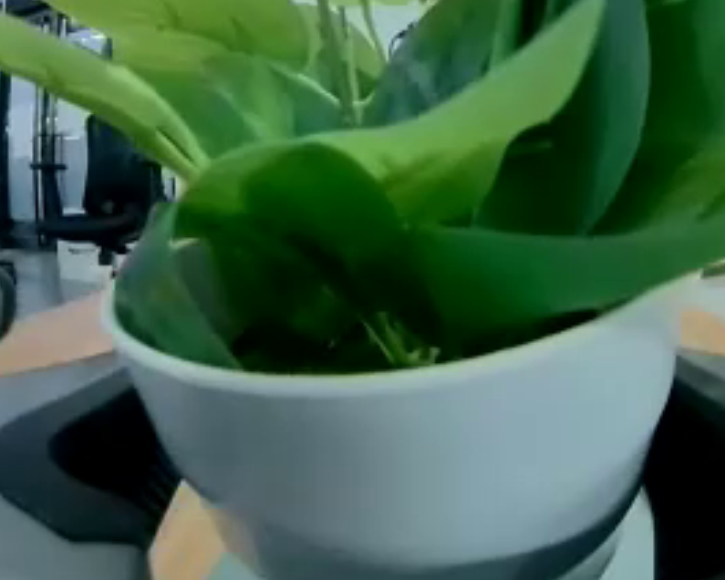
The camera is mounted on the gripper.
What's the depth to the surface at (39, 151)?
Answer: Roughly 352 cm.
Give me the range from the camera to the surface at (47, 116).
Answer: The depth is 342 cm.
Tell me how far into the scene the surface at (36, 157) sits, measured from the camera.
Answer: I'd say 354 cm.
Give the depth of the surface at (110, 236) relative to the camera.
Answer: About 184 cm from the camera.
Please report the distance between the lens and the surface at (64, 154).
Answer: About 353 cm from the camera.
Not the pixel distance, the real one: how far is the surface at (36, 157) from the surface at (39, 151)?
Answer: Straight line: 7 cm.
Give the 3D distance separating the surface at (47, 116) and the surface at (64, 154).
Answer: About 44 cm, straight-line.
